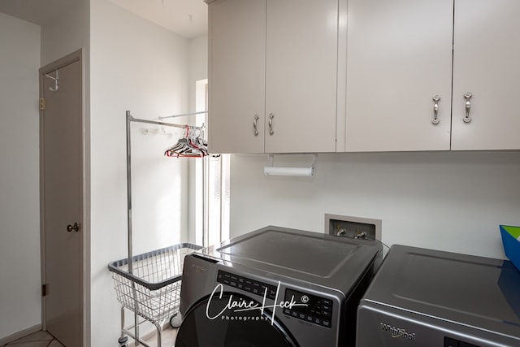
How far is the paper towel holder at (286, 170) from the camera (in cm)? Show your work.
Endpoints: (264, 167), (314, 167)
Real size ≈ 27.3 cm
Apparent size = 314 - 264 = 50 px
Focal length ≈ 270 px
Depth = focal length × real size / apparent size = 270 × 27.3 / 50 = 147.4 cm
